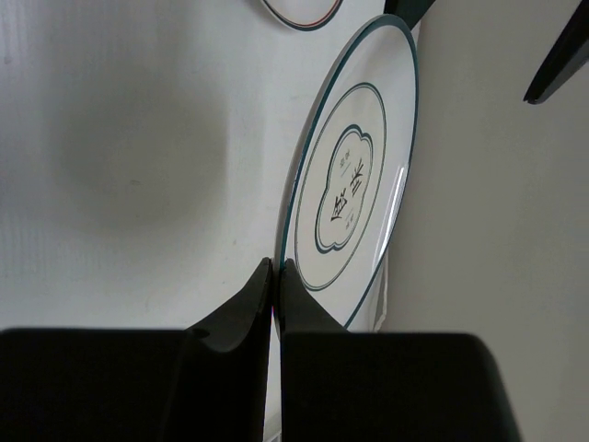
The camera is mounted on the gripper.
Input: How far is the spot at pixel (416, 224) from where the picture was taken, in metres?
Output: 0.660 metres
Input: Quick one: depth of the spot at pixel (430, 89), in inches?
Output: 23.7 inches
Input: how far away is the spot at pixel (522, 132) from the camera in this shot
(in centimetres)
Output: 53.1 centimetres
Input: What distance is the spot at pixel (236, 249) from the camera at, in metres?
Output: 0.362 metres
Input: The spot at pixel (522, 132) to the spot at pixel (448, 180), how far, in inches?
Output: 5.0 inches
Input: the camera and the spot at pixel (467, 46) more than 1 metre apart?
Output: no
